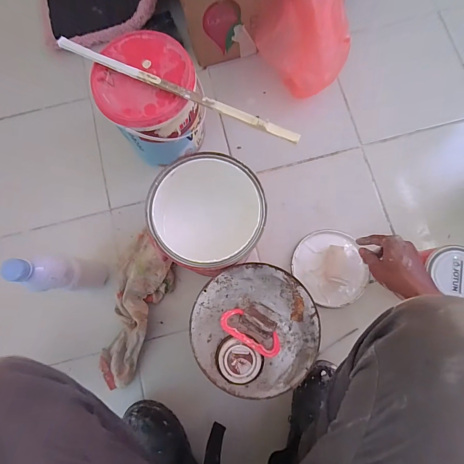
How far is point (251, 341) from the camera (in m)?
0.375
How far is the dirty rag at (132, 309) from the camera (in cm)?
59.9
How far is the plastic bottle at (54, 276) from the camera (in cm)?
51.9
